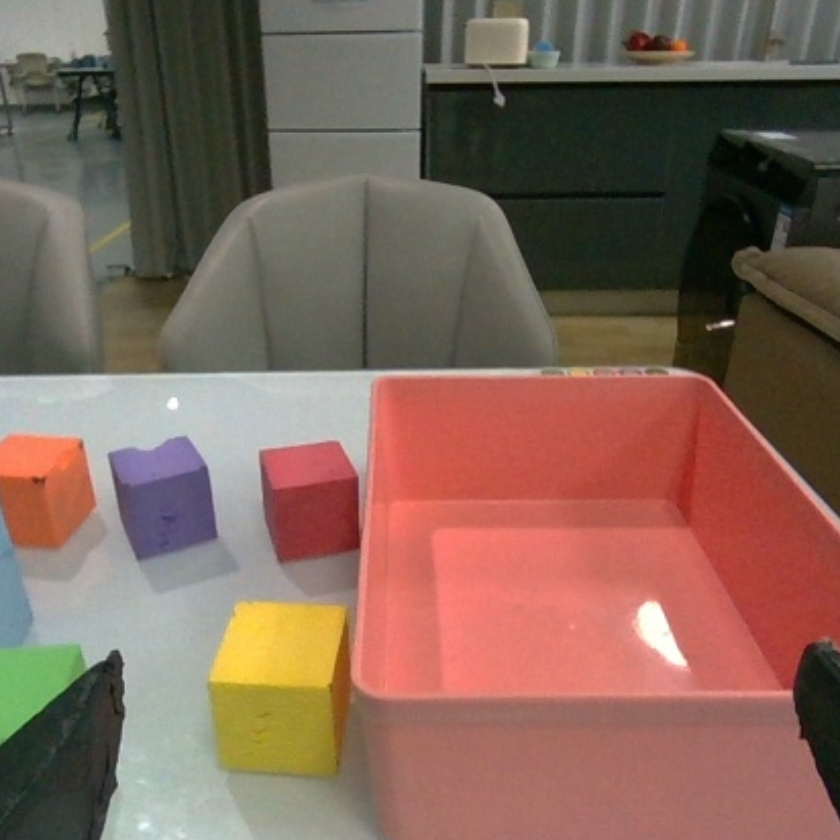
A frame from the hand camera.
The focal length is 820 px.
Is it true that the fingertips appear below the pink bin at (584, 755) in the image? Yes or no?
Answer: No
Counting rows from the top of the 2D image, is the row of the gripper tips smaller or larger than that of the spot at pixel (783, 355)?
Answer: Larger
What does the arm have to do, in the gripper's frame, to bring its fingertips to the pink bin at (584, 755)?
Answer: 82 mm to the right, 188 mm down, 155 mm forward
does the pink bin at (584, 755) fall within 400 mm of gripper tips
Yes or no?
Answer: Yes
